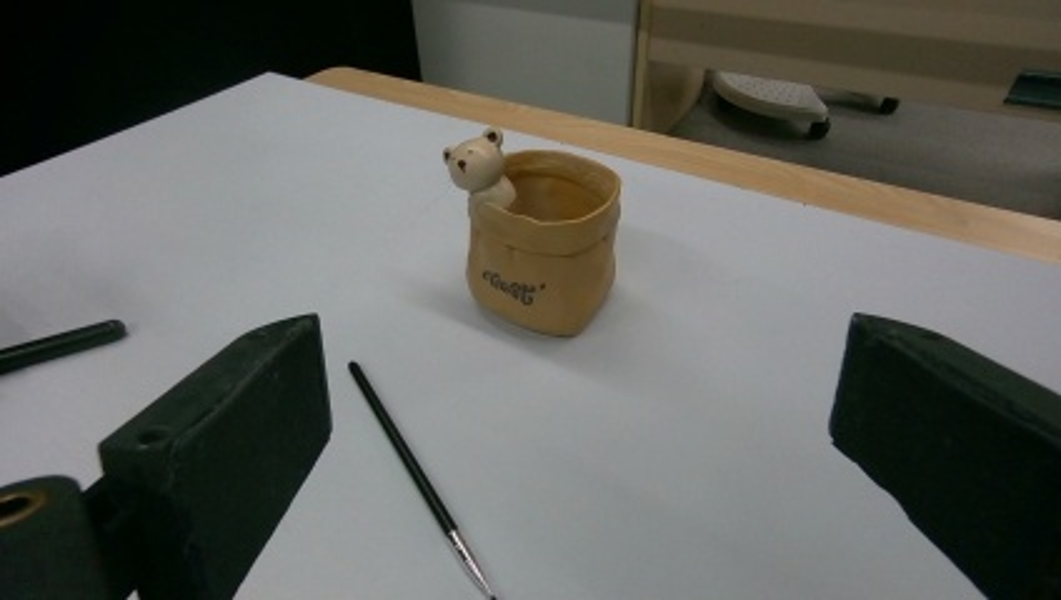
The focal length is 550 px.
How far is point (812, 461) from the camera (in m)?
0.238
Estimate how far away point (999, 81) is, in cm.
111.7
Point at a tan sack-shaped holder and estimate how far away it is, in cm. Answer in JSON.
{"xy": [544, 241], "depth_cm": 25.6}
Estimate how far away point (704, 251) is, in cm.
35.3
